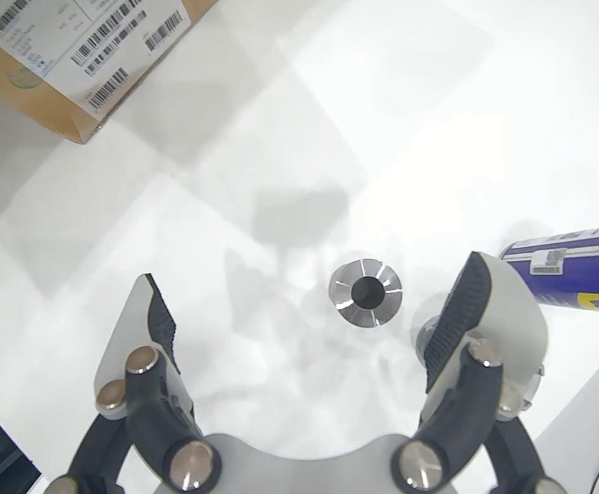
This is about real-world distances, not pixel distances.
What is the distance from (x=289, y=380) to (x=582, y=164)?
27.4 centimetres

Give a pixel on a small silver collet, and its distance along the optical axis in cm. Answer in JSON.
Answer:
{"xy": [365, 294], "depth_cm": 16.9}

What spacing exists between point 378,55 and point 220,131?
0.14 meters

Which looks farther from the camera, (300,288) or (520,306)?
(300,288)

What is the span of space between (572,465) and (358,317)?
1.09 meters

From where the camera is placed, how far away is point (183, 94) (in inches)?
9.35

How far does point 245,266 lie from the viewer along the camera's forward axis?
22.7cm

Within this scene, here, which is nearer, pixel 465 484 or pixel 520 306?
pixel 520 306

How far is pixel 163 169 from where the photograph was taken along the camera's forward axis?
236 mm

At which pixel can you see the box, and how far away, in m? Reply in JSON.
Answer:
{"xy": [69, 3], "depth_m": 0.153}

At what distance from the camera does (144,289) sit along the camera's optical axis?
0.11m

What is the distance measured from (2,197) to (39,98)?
0.358ft

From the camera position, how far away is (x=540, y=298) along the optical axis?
0.18 m

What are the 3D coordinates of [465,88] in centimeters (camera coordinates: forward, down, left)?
(22.2, -12.0, -12.6)

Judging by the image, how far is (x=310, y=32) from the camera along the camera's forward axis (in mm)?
234

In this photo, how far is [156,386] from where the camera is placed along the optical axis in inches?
3.00

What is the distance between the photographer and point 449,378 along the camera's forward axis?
73 mm

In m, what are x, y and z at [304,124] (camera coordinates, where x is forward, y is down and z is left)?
(0.230, -0.089, -0.002)
